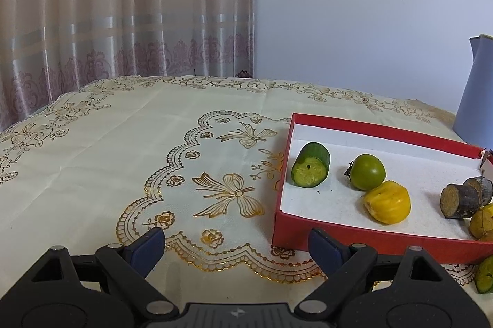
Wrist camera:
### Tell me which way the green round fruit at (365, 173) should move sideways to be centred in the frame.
left

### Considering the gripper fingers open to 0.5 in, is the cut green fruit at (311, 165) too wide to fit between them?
yes

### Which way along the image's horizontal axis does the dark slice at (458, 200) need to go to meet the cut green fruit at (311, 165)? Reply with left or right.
left

